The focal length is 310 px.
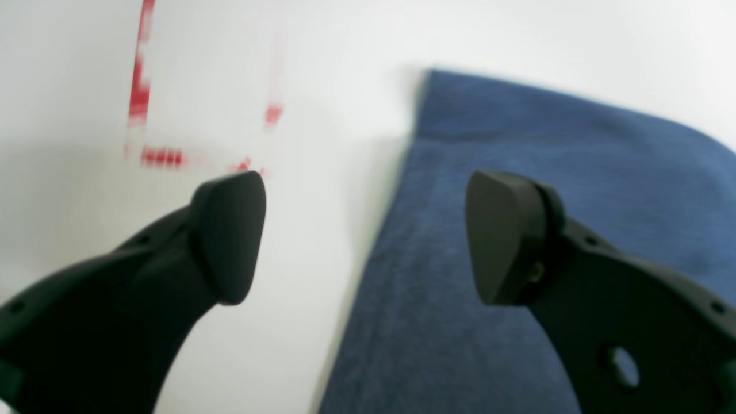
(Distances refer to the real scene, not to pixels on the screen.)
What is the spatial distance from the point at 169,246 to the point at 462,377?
175 mm

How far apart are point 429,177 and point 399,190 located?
0.070 feet

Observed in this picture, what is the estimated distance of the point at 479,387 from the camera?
18.4 centimetres

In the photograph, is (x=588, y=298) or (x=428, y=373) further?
(x=428, y=373)

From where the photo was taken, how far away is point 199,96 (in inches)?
7.49

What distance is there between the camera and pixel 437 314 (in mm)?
187

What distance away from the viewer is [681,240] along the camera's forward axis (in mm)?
211

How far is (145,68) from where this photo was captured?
0.622ft

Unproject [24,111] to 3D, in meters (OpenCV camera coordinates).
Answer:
(-0.204, -0.058, 0.178)

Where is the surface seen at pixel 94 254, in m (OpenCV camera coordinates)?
(-0.155, 0.024, 0.171)

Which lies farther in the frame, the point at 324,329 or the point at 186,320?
the point at 324,329

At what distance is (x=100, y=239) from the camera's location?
173 millimetres

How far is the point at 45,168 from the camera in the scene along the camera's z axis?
174mm

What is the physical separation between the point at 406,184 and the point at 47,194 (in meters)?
0.206

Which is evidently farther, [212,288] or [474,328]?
[474,328]

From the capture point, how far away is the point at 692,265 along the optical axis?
20.9 cm

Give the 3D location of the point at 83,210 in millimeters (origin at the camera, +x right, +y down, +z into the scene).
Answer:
(-164, 0, 174)

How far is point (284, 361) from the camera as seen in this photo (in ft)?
0.576

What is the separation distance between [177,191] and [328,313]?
0.113 metres

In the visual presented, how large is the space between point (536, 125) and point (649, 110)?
0.301 ft

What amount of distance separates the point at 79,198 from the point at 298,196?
0.122 metres
